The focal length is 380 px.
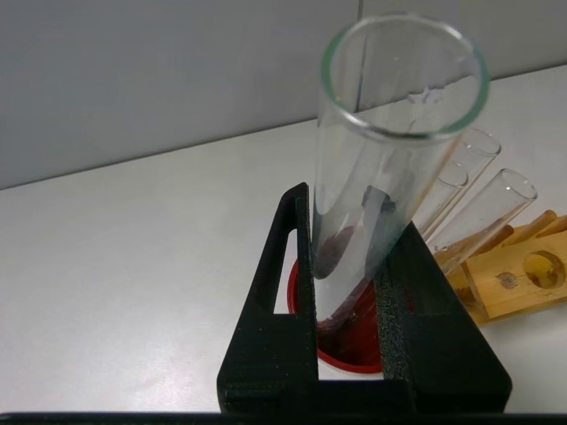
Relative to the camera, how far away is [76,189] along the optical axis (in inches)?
14.36

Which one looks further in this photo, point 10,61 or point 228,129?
point 228,129

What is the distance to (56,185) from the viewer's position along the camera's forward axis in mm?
369

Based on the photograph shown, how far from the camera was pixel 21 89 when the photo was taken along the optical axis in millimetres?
286

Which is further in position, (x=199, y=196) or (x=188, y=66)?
(x=199, y=196)

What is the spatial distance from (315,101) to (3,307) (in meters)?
0.318

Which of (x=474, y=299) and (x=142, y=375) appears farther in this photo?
(x=142, y=375)

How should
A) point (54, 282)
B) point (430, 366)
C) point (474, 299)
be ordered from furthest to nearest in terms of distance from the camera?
point (54, 282)
point (474, 299)
point (430, 366)

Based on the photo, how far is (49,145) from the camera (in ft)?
1.117

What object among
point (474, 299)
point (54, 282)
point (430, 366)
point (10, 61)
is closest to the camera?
point (430, 366)

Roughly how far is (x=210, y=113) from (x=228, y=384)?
304 mm

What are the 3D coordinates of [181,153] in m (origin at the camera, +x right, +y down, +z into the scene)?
(-0.097, -0.057, 0.371)

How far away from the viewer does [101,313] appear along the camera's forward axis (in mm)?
312

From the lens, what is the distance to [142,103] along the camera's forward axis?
0.318m

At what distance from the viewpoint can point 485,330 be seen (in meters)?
0.276

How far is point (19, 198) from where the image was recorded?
367 millimetres

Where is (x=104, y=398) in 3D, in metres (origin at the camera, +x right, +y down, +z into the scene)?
(-0.130, 0.136, 0.285)

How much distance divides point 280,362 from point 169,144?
0.330m

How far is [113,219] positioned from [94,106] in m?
0.098

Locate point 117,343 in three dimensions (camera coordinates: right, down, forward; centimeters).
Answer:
(-12.8, 10.1, 30.1)

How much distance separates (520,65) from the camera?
0.363 metres

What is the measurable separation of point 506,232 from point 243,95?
232mm

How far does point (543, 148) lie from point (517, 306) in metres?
0.206
